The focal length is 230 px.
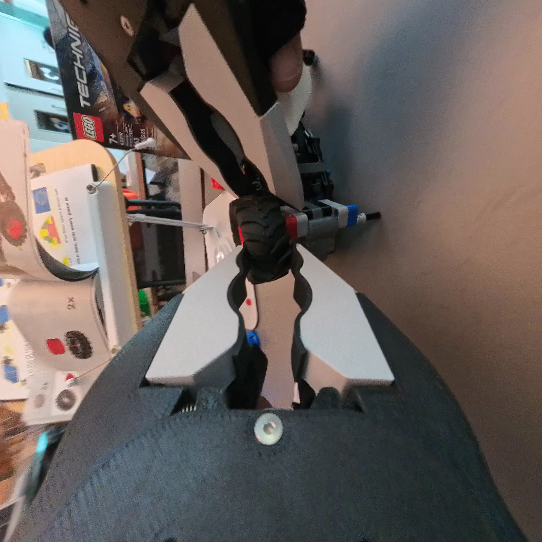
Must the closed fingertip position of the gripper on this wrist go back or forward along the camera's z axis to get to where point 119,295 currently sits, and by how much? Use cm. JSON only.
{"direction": "forward", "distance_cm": 11.7}

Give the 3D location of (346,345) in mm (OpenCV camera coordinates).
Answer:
(24, 24, 72)

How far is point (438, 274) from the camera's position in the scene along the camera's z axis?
0.481 ft

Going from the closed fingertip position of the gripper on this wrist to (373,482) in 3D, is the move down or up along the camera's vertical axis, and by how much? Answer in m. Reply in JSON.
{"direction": "down", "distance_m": 0.054}

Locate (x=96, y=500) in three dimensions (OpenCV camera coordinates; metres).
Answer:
(-0.031, 0.040, 0.040)

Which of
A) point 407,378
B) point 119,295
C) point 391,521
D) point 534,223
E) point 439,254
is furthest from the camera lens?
point 119,295

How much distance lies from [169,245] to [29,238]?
4.245 ft

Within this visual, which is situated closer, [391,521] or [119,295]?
[391,521]

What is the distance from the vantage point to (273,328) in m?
0.311

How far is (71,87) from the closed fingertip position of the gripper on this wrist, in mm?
347

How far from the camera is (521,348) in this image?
120 mm

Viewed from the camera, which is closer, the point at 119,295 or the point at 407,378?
the point at 407,378

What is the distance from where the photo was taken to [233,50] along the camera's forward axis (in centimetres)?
8.4

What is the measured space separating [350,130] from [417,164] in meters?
0.064

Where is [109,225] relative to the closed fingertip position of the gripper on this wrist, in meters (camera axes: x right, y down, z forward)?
(-0.190, -0.038, 0.117)

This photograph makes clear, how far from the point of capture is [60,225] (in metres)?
0.286

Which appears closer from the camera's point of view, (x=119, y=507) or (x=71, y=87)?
(x=119, y=507)

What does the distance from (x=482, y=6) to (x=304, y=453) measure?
210 mm

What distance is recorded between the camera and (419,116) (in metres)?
0.144

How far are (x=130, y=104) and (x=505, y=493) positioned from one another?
522mm

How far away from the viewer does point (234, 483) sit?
0.042 m

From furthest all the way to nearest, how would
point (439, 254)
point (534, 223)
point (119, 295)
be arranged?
point (119, 295) > point (439, 254) > point (534, 223)

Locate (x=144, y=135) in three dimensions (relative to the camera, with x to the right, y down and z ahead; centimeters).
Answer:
(-18.9, -20.3, 34.0)

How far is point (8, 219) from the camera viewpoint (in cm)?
20.1

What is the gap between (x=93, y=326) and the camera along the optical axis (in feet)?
0.863

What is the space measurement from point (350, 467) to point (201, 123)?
0.163 m

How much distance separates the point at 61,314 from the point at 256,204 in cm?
28.6
